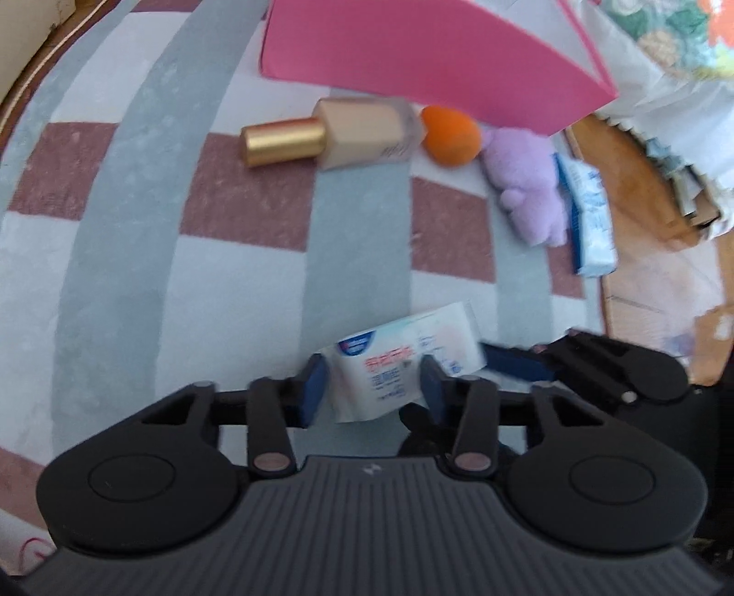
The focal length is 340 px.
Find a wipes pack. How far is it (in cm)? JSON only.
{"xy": [375, 363], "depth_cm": 16.1}
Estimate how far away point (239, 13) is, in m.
0.211
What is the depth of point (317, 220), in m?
0.193
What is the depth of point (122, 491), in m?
0.043
